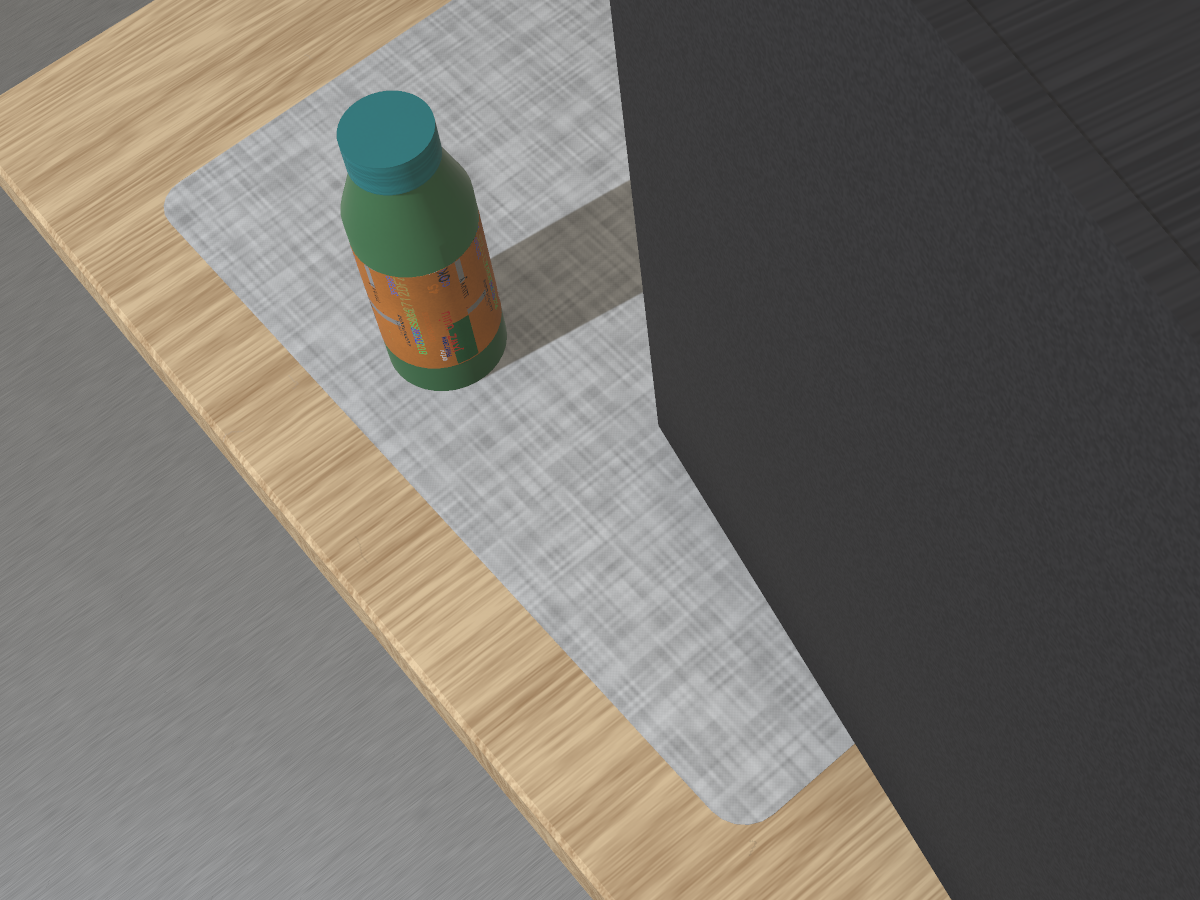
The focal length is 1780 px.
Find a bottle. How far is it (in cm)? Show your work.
Pixel: (419, 244)
Endpoints: (356, 261), (480, 219)
Size in the image = sqrt((480 - 356)^2 + (261 - 219)^2) = 131 px
Actual size: about 4.1 cm
Depth = focal length * actual size / size in the image = 1780 * 4.1 / 131 = 55.7 cm
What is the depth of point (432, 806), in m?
1.508
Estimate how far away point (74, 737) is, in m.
1.568
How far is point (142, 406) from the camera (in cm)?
173.6
